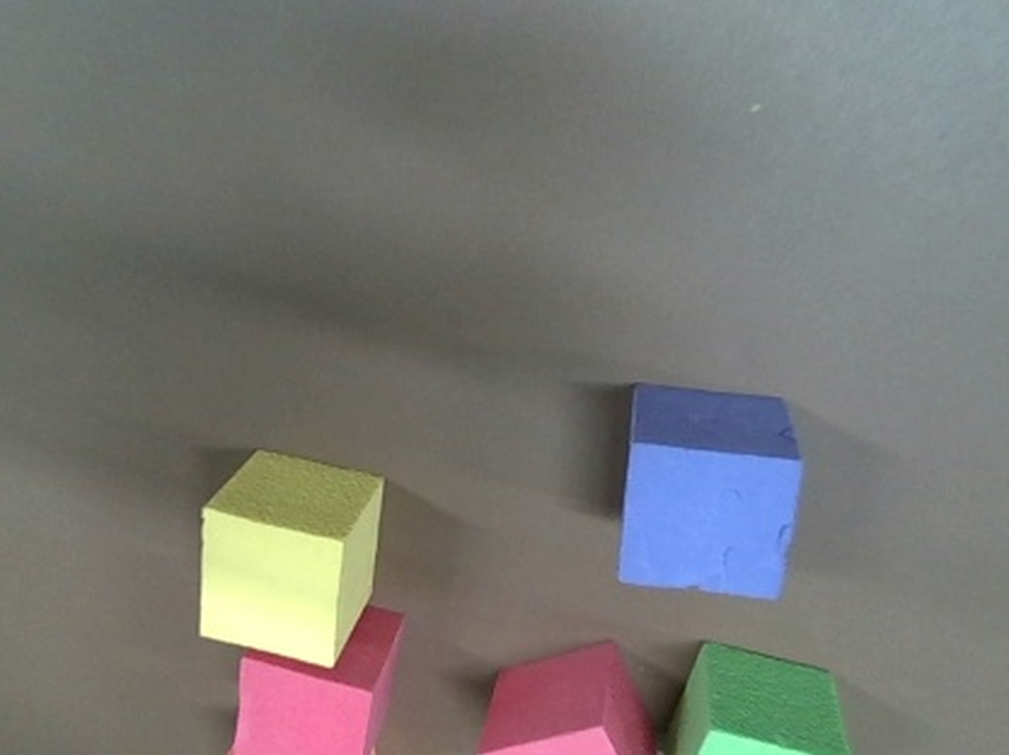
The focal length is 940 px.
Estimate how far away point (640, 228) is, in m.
0.35
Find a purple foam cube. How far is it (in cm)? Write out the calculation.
Pixel: (712, 490)
Endpoints: (703, 591), (721, 393)
Size in the image = sqrt((721 - 703)**2 + (591 - 393)**2) = 199 px
True size ~ 7.6 cm
Distance = focal length * true size / size in the image = 940 * 7.6 / 199 = 35.9 cm
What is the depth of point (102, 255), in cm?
39.4
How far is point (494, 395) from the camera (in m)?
0.39
